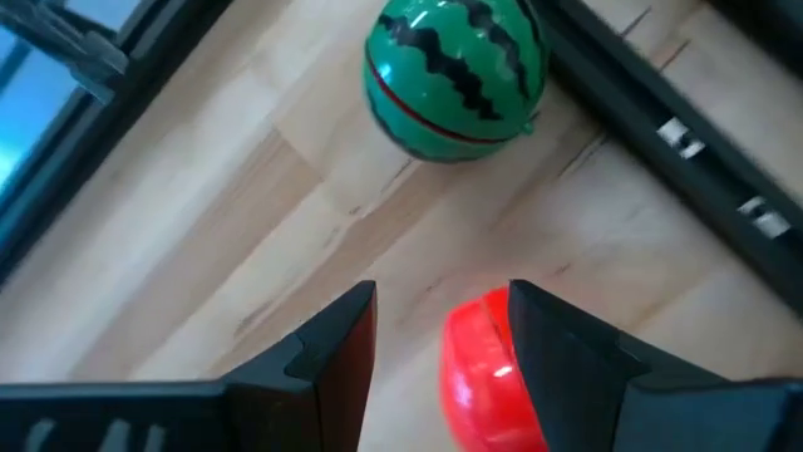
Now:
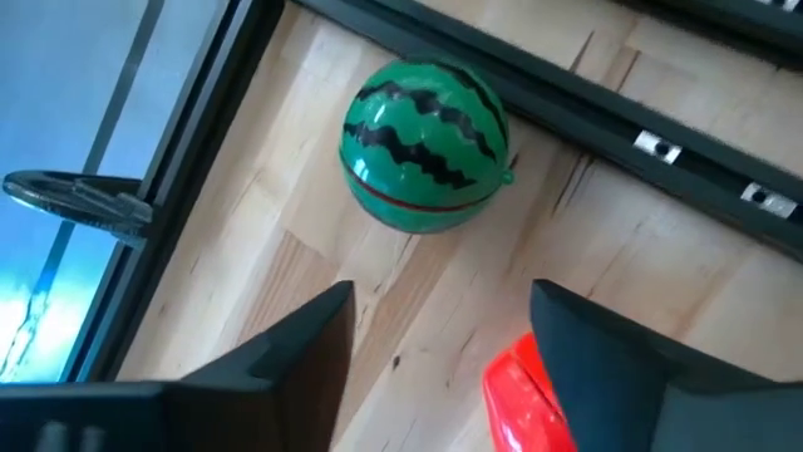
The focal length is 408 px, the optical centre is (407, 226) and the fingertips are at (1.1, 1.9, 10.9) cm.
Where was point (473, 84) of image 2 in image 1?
[529, 15]
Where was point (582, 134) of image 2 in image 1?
[612, 104]
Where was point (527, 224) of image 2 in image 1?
[527, 183]
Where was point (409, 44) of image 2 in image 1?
out of view
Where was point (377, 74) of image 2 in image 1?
out of view
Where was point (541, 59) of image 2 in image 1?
[596, 14]
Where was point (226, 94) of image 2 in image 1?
out of view
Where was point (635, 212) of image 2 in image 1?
[634, 199]
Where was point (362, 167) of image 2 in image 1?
[387, 67]
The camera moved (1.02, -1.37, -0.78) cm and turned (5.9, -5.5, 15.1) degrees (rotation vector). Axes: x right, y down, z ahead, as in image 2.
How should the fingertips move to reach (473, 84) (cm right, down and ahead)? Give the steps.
Match in image 1: (529, 15)
Lens distortion: small
Without the rotation = (529, 15) rotated by (-5.9, 5.5, -15.1) degrees = (512, 32)
Disparity in y = 32 - 84 = -52 px
Pixels from centre = 32 - 226 = -194 px
Depth = (focal length * move down - pixels from centre * move ahead) / disparity = (408 * (-1.37) - (-194) * (-0.78)) / (-52) = (-558.96 - 151.32) / (-52) = -710.28 / (-52) = 13.7 cm
Right of the camera = (x - centre x) * depth / focal length = (473 - 407) * 13.7 / 408 = 2.2 cm
Down from the camera = (y - centre y) * depth / focal length = (84 - 226) * 13.7 / 408 = -4.8 cm
From the fingertips = (right, down, depth) - fingertips = (2.2, -4.8, 13.7) - (1.1, 1.9, 10.9) = (1.1, -6.7, 2.8) cm
Between the fingers? no
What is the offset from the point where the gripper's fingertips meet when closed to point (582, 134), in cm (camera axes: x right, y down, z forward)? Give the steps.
Match in image 1: (612, 104)
Lens distortion: small
Without the rotation = (612, 104) rotated by (-5.9, 5.5, -15.1) degrees = (621, 89)
Disparity in y = 89 - 134 = -45 px
Pixels from centre = 89 - 226 = -137 px
Depth = (focal length * move down - pixels from centre * move ahead) / disparity = (408 * (-1.37) - (-137) * (-0.78)) / (-45) = (-558.96 - 106.86) / (-45) = -665.82 / (-45) = 14.8 cm
Right of the camera = (x - centre x) * depth / focal length = (582 - 407) * 14.8 / 408 = 6.3 cm
Down from the camera = (y - centre y) * depth / focal length = (134 - 226) * 14.8 / 408 = -3.3 cm
From the fingertips = (right, down, depth) - fingertips = (6.3, -3.3, 14.8) - (1.1, 1.9, 10.9) = (5.2, -5.2, 3.9) cm
Between the fingers? no
